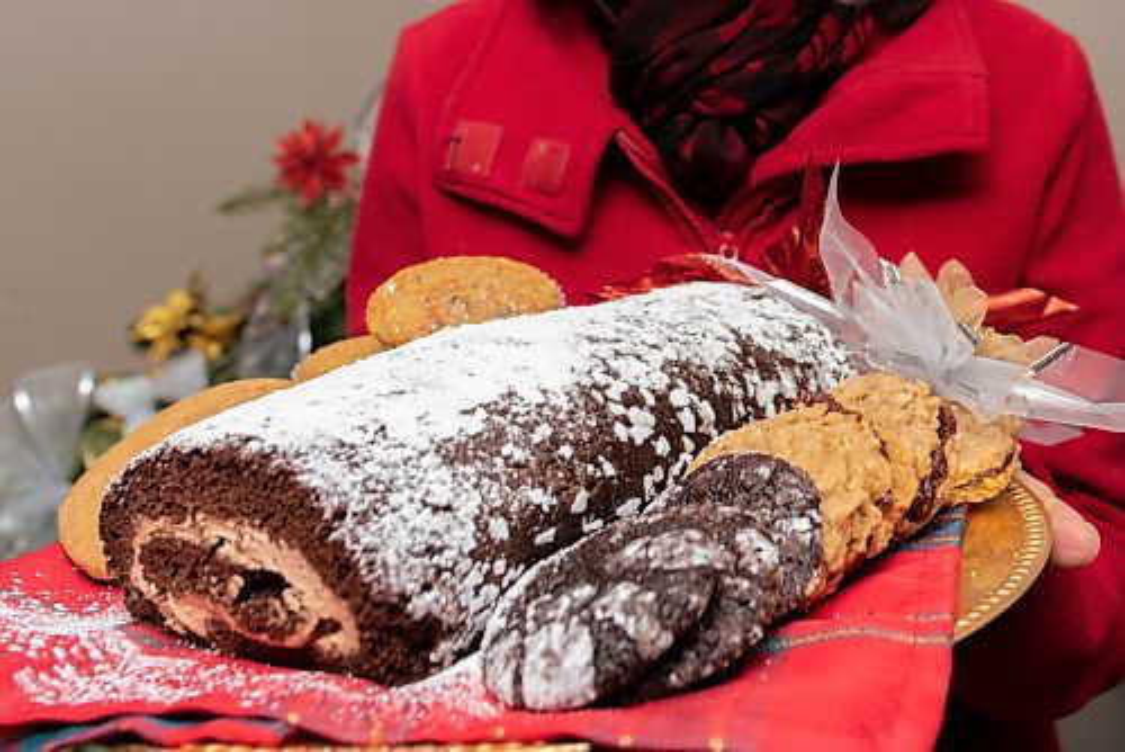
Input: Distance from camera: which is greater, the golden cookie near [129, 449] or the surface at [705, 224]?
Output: The surface at [705, 224] is more distant.
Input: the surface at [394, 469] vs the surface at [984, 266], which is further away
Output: That would be the surface at [984, 266].
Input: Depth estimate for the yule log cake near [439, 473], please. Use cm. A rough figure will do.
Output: Roughly 74 cm from the viewpoint.
